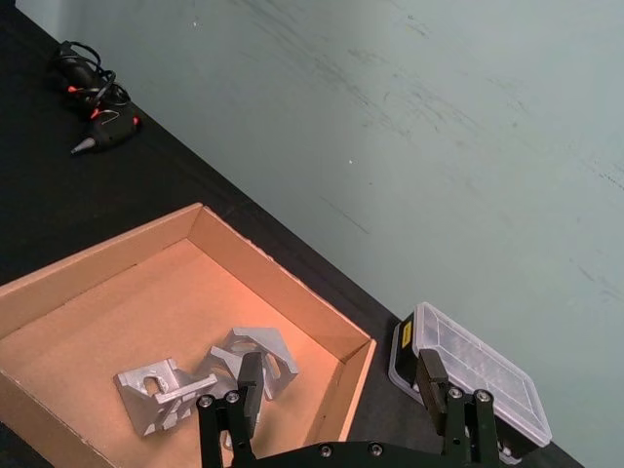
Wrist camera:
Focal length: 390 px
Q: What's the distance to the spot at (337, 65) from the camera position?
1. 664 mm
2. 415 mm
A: 1. 664 mm
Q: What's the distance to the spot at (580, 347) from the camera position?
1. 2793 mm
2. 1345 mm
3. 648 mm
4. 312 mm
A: 3. 648 mm
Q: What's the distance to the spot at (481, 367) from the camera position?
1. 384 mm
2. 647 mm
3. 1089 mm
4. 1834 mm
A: 1. 384 mm
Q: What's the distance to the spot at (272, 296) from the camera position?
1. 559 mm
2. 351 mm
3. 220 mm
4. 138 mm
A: 2. 351 mm
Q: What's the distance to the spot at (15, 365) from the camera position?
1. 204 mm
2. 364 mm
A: 1. 204 mm
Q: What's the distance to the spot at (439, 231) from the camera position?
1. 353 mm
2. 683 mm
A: 2. 683 mm
